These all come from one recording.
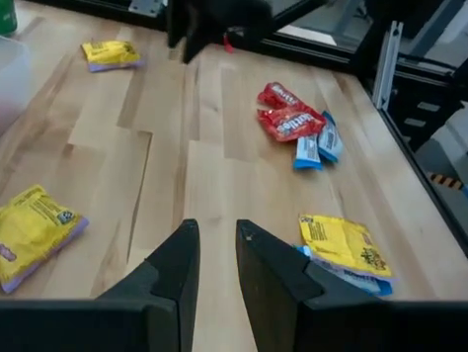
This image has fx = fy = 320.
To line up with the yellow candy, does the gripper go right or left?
left
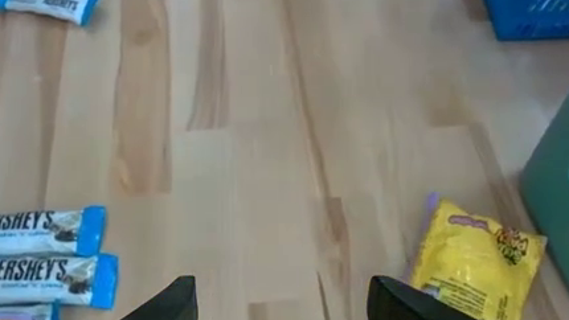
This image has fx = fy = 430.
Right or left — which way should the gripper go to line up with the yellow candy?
right
